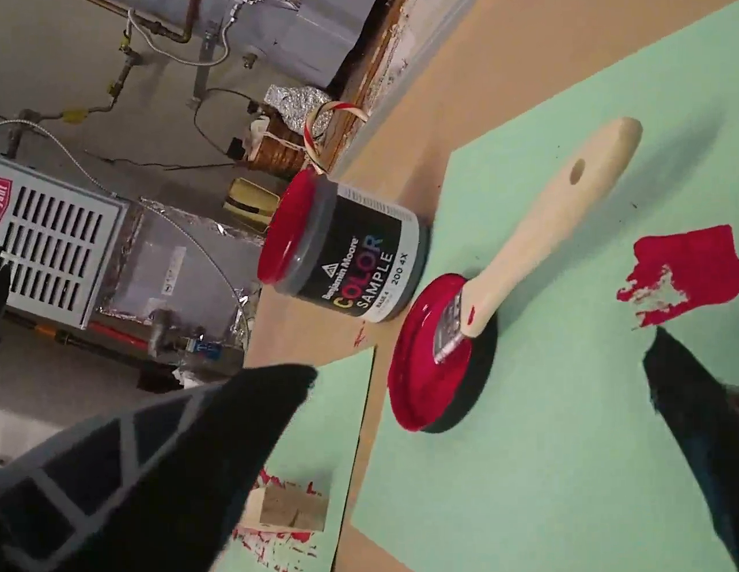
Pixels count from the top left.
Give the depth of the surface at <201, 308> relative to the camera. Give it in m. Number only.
1.797

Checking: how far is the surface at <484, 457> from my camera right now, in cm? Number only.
21.3

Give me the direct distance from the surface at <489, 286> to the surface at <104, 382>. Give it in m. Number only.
1.962

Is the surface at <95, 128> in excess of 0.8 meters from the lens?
yep

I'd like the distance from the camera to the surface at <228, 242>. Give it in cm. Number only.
174.8

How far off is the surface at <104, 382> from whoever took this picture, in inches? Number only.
75.2

